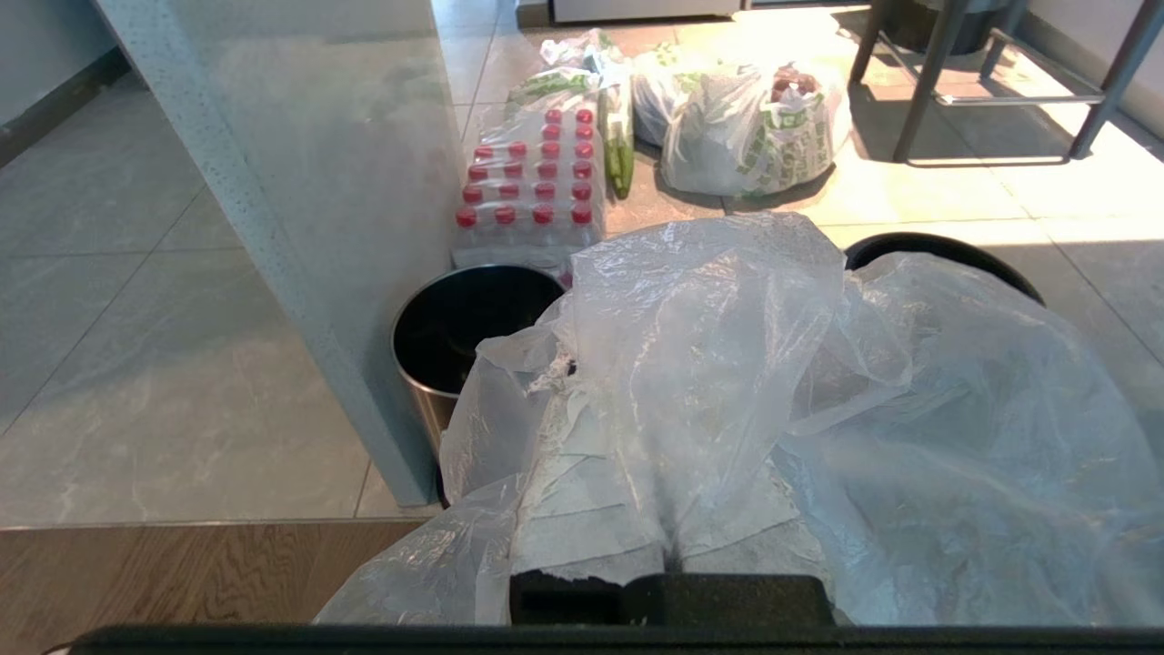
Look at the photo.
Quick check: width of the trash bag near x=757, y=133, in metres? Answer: Approximately 0.255 metres.
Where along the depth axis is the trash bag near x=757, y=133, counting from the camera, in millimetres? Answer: About 1167 millimetres from the camera.
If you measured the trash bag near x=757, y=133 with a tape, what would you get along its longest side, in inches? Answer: About 15.0 inches, I think.
